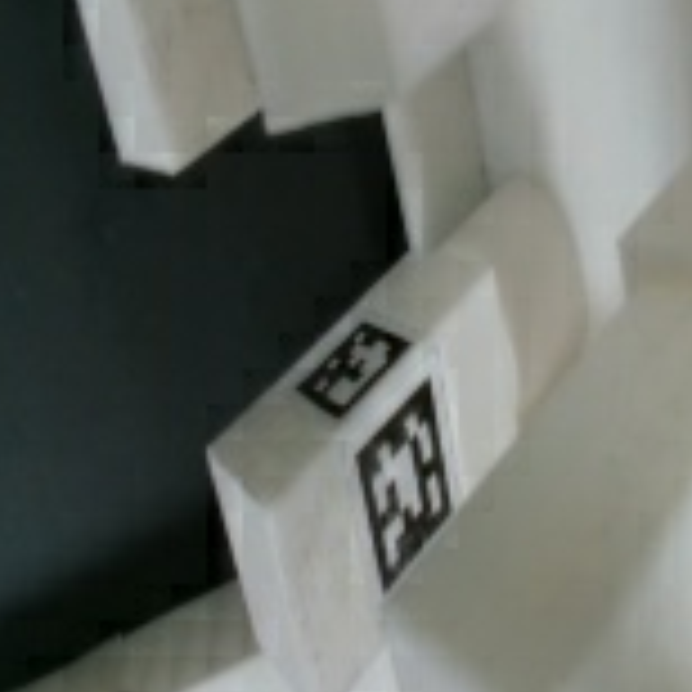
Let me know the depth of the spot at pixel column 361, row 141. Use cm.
19.9 cm.
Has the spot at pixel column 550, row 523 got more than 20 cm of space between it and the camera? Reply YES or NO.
NO.
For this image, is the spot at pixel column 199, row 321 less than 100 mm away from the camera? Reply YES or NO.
NO.
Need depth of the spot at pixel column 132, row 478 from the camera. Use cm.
21.6 cm.
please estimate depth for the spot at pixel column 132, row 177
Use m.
0.201 m.
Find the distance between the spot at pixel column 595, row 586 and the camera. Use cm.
9.1 cm.
